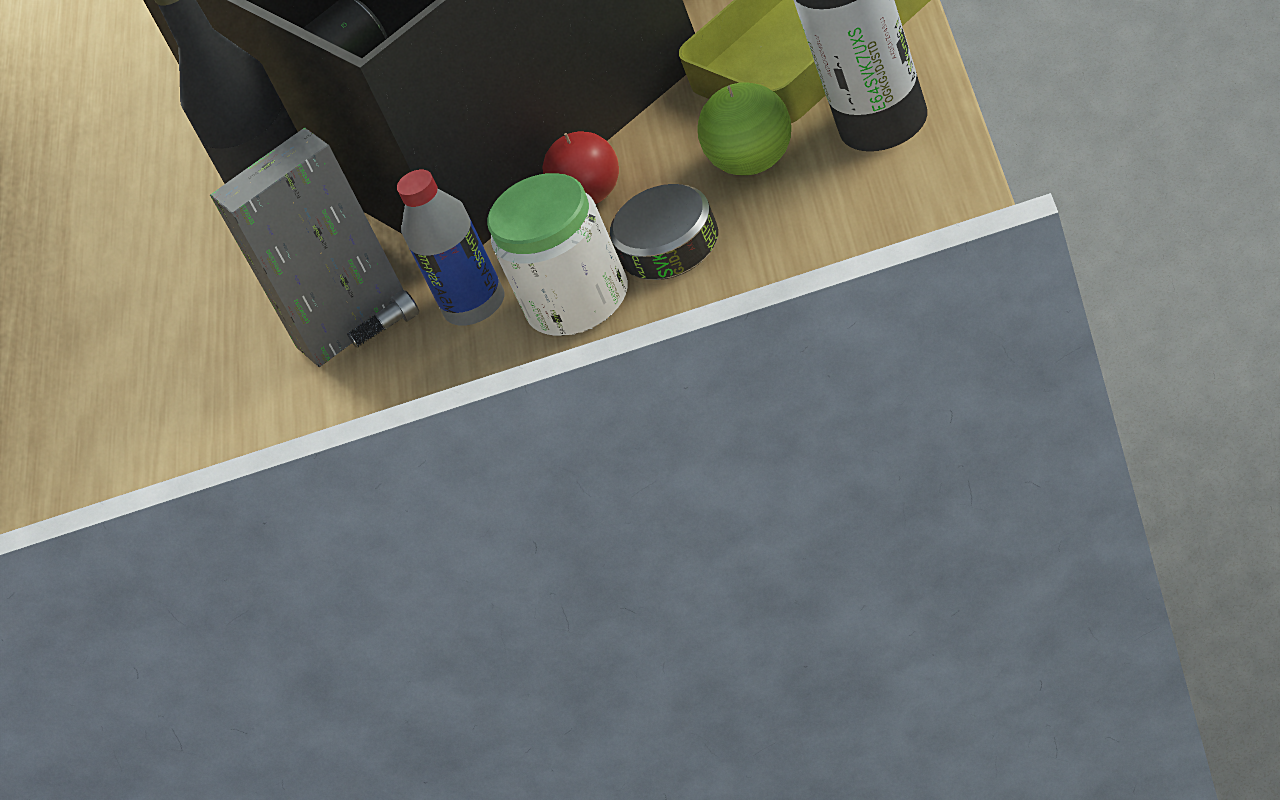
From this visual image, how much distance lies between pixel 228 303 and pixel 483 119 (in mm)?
295

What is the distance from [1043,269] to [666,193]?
1.690 ft

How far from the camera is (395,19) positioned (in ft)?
8.15

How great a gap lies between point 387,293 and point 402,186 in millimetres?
130

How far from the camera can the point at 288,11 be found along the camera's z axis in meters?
2.46

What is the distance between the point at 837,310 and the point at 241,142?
68.3 centimetres

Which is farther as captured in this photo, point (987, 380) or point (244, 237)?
point (244, 237)

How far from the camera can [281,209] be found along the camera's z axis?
206.3 cm

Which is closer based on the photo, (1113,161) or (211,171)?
(211,171)

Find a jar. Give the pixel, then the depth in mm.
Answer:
(556, 254), 2019 mm

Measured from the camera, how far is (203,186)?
7.858 feet

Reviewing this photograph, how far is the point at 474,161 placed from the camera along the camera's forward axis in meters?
2.16

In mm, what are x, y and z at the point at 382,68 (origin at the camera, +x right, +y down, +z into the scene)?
(-206, -265, 2061)

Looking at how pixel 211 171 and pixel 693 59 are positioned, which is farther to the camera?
pixel 211 171

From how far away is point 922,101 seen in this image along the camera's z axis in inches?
83.65

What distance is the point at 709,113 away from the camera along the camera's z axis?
2.12 metres

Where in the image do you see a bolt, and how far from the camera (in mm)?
[385,318], 2146 mm

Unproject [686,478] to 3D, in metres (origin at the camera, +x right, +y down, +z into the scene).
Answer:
(0.032, 0.053, 1.756)

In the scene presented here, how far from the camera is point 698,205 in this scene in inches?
82.34
